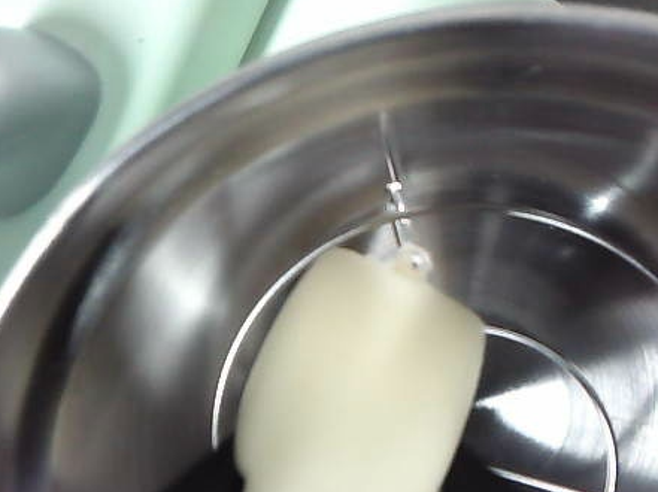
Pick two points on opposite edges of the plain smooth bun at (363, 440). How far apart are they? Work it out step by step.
Actual size ≈ 3.2 cm
Endpoints: (240, 399), (447, 469)
Size in pixels = √((447 - 240)² + (469 - 399)²) = 219 px
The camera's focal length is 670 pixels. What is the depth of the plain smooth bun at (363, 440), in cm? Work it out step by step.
Distance = focal length · actual size / size in pixels = 670 · 3.2 / 219 = 9.8 cm
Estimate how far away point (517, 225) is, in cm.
14.3
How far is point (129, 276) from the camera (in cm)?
10.7
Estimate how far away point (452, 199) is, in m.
0.138
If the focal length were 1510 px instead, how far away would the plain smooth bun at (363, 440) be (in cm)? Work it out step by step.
Distance = focal length · actual size / size in pixels = 1510 · 3.2 / 219 = 22.1 cm
